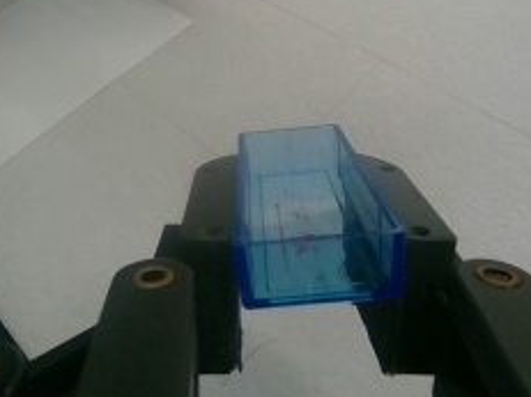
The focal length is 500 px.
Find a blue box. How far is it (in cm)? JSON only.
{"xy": [327, 267], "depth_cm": 7.8}
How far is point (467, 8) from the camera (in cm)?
25.5
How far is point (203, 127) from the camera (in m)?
0.233
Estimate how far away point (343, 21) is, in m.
0.261
